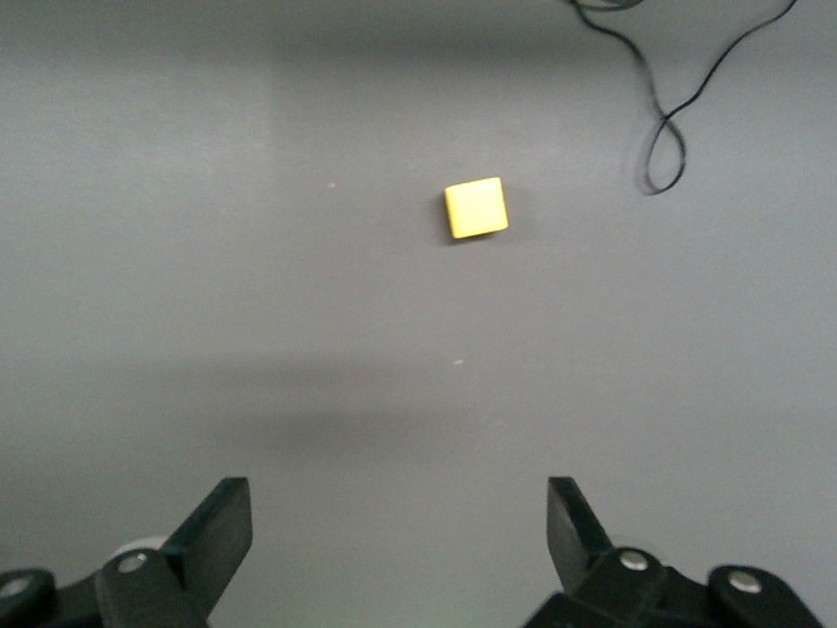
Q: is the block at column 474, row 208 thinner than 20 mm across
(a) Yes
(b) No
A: (b)
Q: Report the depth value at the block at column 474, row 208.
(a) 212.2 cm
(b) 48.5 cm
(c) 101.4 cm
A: (b)
